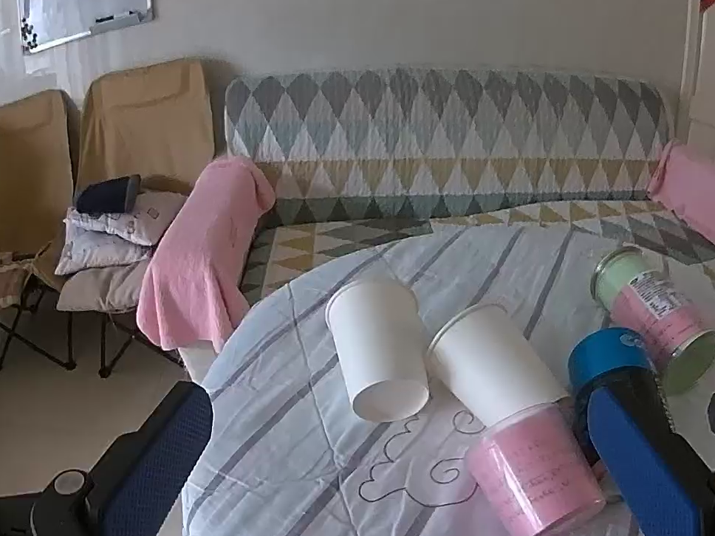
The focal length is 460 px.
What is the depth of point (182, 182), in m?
1.361
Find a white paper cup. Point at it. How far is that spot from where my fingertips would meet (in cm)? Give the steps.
Where the fingertips would meet: pixel (396, 373), depth ~ 13.1 cm
White paper cup: pixel (371, 319), depth ~ 31.6 cm
Ahead = object depth - fingertip depth = 31.6 - 13.1 = 18.5 cm
Right of the fingertips ~ -1.7 cm
Down from the fingertips ~ 1.0 cm
Straight-line distance = sqrt(ahead**2 + right**2 + down**2) = sqrt(18.5**2 + (-1.7)**2 + 1.0**2) = 18.6 cm
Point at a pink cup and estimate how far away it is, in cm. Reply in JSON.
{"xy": [527, 465], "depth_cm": 21.3}
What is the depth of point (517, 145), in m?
1.410
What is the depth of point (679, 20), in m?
1.467
